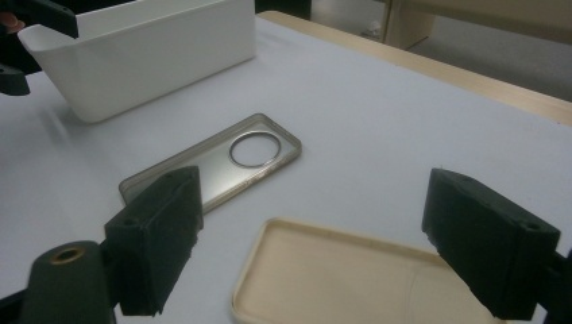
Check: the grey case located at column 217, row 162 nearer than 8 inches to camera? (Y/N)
N

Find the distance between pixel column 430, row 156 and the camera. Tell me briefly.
About 11.4 inches.

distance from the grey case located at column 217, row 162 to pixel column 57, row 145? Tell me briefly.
approx 7.6 inches

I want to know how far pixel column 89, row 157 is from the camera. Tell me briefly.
12.3 inches from the camera.

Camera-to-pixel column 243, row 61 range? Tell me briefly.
Roughly 17.7 inches.

